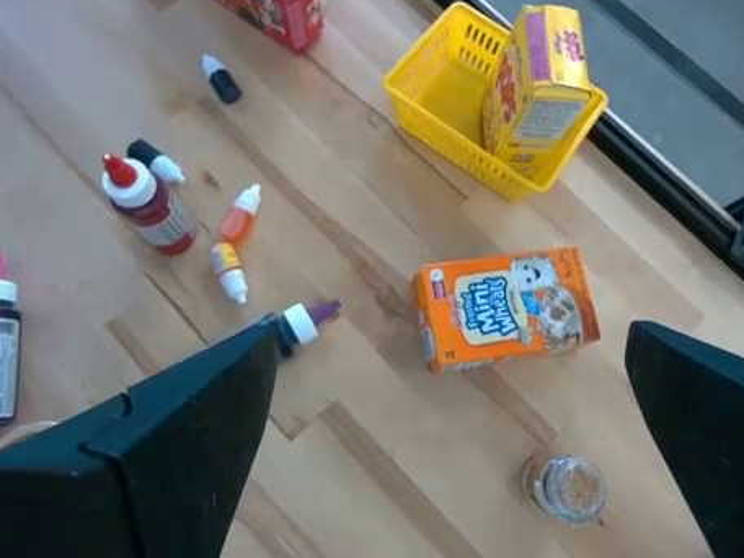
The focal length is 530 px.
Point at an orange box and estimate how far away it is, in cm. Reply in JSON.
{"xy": [506, 310], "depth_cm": 37.7}
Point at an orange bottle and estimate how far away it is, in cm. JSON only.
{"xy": [234, 230], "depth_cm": 40.0}
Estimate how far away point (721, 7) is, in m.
1.755
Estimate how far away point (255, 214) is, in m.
0.421
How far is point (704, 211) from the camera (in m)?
0.458
